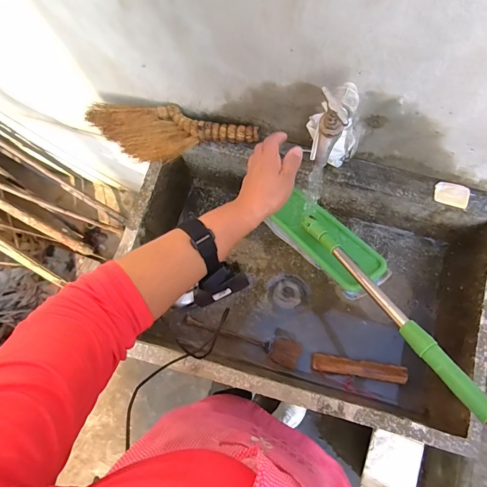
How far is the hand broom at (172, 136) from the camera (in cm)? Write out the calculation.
Opposite edges: (91, 124), (257, 126)
True size parallel to the image plane ≈ 35.5 cm
Size in pixels = √((257 - 91)² + (126 - 124)²) = 166 px
Focal length ≈ 340 px
Distance = focal length × true size / size in pixels = 340 × 35.5 / 166 = 72.7 cm
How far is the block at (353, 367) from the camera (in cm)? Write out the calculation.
Opposite edges: (311, 360), (408, 376)
True size parallel to the image plane ≈ 23.3 cm
Size in pixels = √((408 - 311)² + (376 - 360)²) = 98 px
Distance = focal length × true size / size in pixels = 340 × 23.3 / 98 = 80.8 cm
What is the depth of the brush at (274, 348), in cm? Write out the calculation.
Opposite edges: (186, 314), (299, 358)
True size parallel to the image plane ≈ 30.2 cm
Size in pixels = √((299 - 186)² + (358 - 314)²) = 121 px
Distance = focal length × true size / size in pixels = 340 × 30.2 / 121 = 84.9 cm
